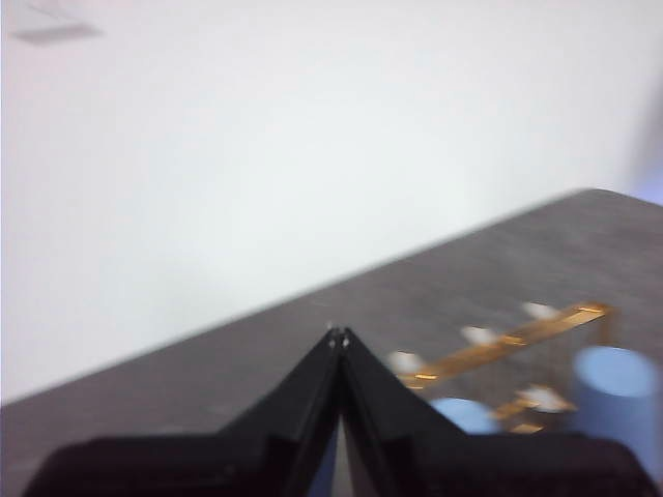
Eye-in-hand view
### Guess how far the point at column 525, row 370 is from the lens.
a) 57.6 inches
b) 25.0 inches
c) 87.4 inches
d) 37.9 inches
b) 25.0 inches

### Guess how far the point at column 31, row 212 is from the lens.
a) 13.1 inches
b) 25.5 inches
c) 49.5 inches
b) 25.5 inches

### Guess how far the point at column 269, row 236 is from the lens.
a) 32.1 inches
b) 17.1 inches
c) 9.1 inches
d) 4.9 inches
a) 32.1 inches

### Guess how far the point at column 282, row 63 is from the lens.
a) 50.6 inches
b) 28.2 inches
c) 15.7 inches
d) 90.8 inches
b) 28.2 inches

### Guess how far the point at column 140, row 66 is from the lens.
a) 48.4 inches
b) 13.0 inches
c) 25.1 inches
c) 25.1 inches

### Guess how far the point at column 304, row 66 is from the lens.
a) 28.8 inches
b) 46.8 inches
a) 28.8 inches

